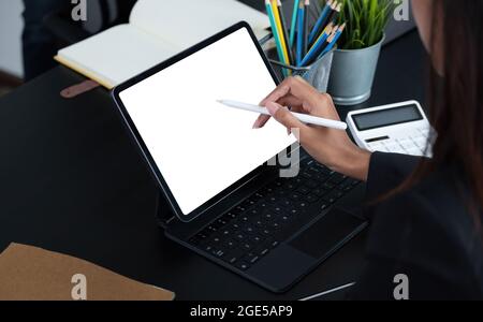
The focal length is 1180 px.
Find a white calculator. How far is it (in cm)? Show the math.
Pixel: (393, 129)
Endpoints: (347, 122), (433, 135)
Size in the image = √((433 - 347)² + (135 - 122)²) = 87 px
Real size ≈ 12.4 cm
Depth = focal length × real size / size in the image = 1180 × 12.4 / 87 = 168.2 cm
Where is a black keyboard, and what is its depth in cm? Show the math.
Pixel: (272, 216)
Endpoints: (207, 252), (342, 175)
Size in the image = √((342 - 207)² + (252 - 175)²) = 155 px
Real size ≈ 20.2 cm
Depth = focal length × real size / size in the image = 1180 × 20.2 / 155 = 153.8 cm
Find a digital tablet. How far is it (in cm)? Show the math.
Pixel: (201, 123)
Endpoints: (175, 214), (235, 25)
Size in the image = √((235 - 175)² + (214 - 25)²) = 198 px
Real size ≈ 25.6 cm
Depth = focal length × real size / size in the image = 1180 × 25.6 / 198 = 152.6 cm
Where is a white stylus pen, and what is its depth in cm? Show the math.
Pixel: (296, 115)
Endpoints: (218, 101), (346, 127)
Size in the image = √((346 - 218)² + (127 - 101)²) = 131 px
Real size ≈ 16.5 cm
Depth = focal length × real size / size in the image = 1180 × 16.5 / 131 = 148.6 cm
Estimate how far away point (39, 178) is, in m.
1.606
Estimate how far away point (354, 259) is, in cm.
147.4
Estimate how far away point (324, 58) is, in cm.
166.9
